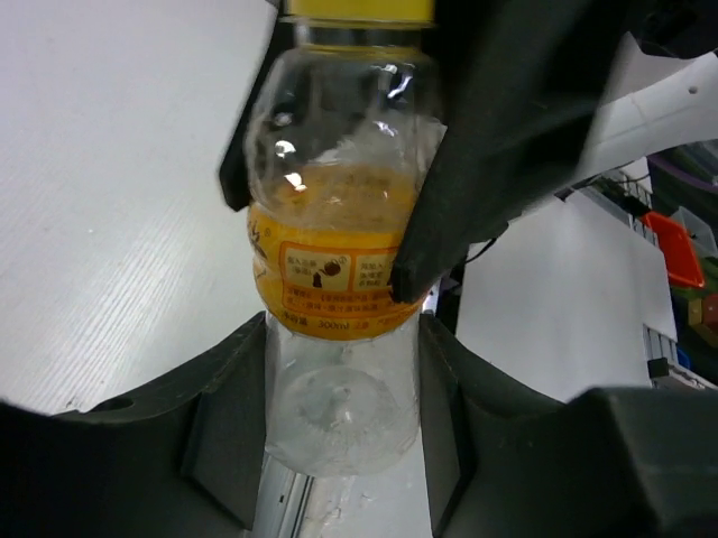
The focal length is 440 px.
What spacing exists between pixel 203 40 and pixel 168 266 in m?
0.290

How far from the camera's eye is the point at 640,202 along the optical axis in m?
0.950

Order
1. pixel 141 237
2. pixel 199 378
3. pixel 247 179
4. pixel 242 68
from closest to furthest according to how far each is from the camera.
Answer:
pixel 199 378
pixel 247 179
pixel 141 237
pixel 242 68

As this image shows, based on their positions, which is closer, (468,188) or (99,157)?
(468,188)

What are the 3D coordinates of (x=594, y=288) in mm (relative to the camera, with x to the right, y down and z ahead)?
(387, 23, 727)

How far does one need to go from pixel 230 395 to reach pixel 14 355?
0.300 m

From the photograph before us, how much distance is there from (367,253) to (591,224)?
2.738 feet

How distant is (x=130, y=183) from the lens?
0.393 meters

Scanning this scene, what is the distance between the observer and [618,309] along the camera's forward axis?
744 millimetres

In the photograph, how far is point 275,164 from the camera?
10.2cm

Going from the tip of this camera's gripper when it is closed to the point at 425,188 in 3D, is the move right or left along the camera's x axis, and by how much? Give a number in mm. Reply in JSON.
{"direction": "right", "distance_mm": 20}

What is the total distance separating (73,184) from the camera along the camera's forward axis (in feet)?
1.206

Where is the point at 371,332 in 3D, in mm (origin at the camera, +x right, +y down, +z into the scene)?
(3, 15, 117)

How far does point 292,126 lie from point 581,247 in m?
0.769

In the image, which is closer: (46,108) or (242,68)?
(46,108)

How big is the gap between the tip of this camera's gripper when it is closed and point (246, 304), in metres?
0.276

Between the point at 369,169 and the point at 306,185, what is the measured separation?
15mm

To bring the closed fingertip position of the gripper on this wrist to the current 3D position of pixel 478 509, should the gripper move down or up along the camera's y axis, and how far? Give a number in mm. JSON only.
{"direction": "down", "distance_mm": 22}

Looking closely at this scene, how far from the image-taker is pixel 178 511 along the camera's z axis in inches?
2.87

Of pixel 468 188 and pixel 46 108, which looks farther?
pixel 46 108

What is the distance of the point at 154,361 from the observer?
34.8 cm

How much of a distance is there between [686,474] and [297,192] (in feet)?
0.281

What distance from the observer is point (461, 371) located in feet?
0.303

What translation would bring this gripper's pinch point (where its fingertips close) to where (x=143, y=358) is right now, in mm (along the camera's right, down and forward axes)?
(-167, 49, 195)

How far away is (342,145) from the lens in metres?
0.100

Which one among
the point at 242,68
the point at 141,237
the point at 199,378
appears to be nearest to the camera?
the point at 199,378

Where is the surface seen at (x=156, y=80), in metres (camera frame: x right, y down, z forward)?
(-0.213, -0.202, 0.449)
